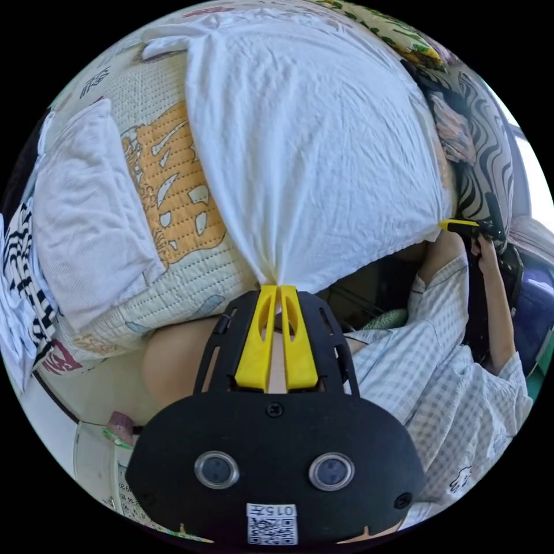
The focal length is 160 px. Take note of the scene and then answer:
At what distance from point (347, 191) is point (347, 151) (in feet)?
0.164

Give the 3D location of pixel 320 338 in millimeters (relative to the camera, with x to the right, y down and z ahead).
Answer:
(21, 28, 78)

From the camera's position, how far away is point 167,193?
3.91 inches

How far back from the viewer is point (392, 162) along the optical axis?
16.0 cm

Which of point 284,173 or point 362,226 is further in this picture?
point 362,226

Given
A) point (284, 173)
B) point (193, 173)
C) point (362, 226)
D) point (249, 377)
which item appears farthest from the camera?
point (362, 226)

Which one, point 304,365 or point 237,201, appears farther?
point 237,201

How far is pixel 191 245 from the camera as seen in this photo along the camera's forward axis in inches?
4.63

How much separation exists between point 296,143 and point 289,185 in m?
0.048

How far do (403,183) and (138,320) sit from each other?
1.238ft

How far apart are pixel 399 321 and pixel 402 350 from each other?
0.096 m

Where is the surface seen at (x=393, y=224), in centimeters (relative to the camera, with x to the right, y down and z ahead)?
(16.7, -8.5, 19.4)

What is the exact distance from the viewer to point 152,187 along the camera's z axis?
0.093 m

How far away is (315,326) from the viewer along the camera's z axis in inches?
3.36

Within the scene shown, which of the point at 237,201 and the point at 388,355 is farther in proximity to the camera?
the point at 388,355

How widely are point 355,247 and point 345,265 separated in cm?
2.5

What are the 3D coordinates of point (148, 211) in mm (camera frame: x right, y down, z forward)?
(-106, -58, 98)

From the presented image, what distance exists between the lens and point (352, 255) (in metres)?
0.188

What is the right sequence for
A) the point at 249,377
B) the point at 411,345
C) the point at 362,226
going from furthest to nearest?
the point at 411,345, the point at 362,226, the point at 249,377

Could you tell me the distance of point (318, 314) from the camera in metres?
0.093

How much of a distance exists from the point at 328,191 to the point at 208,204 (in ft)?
0.380

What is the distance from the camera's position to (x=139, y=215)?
0.094 m

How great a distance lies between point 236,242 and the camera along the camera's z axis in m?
0.126
